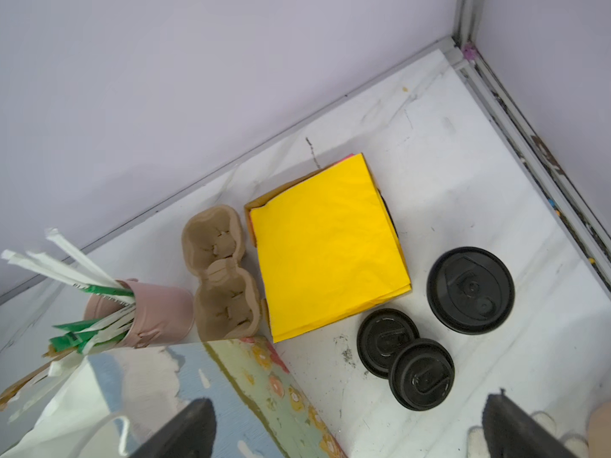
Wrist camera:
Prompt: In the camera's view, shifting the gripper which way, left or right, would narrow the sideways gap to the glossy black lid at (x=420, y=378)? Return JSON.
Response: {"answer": "right"}

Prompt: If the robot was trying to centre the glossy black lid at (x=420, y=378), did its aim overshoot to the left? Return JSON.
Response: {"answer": "yes"}

